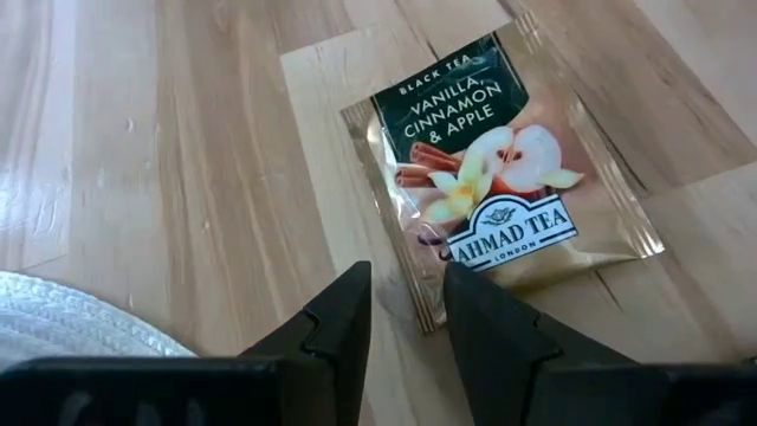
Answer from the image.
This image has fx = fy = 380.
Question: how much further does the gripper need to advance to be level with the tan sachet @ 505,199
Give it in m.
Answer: 0.005

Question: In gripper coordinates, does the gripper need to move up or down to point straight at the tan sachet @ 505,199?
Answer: up

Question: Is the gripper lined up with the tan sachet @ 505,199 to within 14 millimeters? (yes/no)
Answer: no

